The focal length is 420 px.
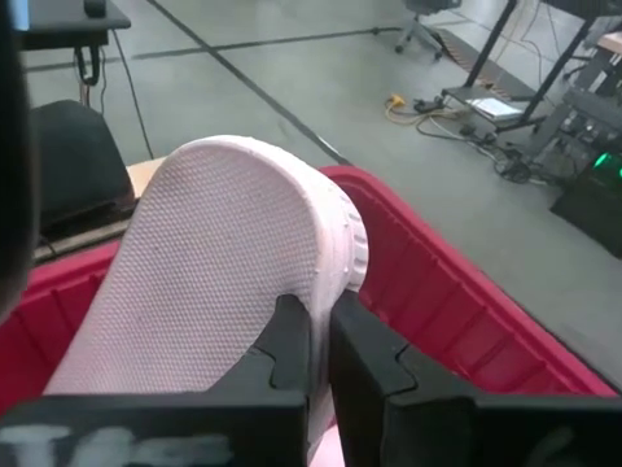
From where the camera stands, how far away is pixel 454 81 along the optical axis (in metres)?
3.69

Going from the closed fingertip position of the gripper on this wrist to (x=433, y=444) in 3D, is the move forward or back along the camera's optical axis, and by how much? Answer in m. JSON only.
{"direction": "back", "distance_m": 0.062}

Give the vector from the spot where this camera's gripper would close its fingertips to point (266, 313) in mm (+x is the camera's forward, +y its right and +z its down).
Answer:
(7, -14, 3)

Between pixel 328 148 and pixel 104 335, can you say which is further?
pixel 328 148

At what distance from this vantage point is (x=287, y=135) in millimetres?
2575

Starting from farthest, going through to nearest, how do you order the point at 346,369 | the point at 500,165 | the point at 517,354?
the point at 500,165
the point at 517,354
the point at 346,369

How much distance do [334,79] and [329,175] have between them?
9.782ft

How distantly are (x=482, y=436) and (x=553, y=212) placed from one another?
295.7 cm

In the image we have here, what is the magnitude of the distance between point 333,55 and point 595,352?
2816mm

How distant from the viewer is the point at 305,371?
0.217 feet

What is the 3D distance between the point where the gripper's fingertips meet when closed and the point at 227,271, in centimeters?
3.1

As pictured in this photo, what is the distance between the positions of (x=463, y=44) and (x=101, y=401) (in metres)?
4.34

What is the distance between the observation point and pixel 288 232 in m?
0.11

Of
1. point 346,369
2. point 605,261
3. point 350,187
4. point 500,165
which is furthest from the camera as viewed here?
point 500,165

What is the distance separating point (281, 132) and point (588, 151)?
182.9 cm

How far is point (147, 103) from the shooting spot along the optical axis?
2476 mm

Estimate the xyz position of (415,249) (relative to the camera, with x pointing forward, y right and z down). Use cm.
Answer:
(45.6, 10.9, 1.7)

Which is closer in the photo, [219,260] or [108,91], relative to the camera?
[219,260]

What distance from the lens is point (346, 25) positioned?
4.13m

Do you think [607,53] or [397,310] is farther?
[607,53]

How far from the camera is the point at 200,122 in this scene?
2.46 meters

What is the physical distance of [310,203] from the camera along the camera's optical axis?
11.0cm

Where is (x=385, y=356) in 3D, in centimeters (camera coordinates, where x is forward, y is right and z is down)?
(7.2, 1.2, 2.1)

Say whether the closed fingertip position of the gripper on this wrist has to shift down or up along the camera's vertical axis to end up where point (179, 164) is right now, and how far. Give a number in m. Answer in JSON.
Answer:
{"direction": "up", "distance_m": 0.041}

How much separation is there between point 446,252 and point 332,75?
3.12 m

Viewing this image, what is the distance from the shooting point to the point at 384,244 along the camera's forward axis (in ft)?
1.61

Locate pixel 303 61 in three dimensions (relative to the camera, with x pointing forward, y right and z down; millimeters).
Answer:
(3355, -62, -1361)
